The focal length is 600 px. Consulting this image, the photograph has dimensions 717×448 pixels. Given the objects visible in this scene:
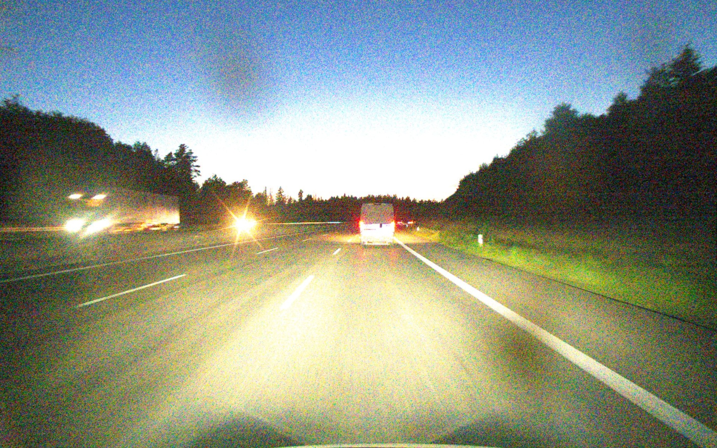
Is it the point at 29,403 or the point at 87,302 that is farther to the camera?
the point at 87,302

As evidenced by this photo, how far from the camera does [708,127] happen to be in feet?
86.9

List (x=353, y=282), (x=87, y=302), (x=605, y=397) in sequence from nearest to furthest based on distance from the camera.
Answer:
(x=605, y=397)
(x=87, y=302)
(x=353, y=282)

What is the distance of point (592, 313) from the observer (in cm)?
1053

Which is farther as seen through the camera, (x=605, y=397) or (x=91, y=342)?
(x=91, y=342)

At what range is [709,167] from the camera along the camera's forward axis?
2350 centimetres

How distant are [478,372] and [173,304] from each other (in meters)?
6.70

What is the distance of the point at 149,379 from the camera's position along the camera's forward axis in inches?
230

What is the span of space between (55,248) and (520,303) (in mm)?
15158

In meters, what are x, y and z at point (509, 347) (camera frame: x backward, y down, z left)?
(-7.57, 1.52, -1.82)

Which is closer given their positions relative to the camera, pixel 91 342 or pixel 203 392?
pixel 203 392

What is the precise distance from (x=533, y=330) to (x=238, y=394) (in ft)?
16.1

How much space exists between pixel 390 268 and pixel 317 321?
34.2 ft

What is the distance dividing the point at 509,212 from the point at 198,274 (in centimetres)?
3312

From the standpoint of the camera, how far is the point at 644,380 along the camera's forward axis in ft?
19.7

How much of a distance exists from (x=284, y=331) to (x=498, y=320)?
3.46m

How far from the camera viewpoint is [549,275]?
58.2 feet

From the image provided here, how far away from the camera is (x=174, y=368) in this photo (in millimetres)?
6311

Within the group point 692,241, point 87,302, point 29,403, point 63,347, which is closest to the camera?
point 29,403

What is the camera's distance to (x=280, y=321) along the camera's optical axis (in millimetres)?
9316

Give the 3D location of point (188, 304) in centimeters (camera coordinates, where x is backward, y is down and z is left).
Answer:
(-1091, 144, 319)

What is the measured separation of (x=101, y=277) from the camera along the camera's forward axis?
15.7 m

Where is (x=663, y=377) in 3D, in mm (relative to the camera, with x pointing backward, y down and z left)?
(-6159, 1530, -3051)
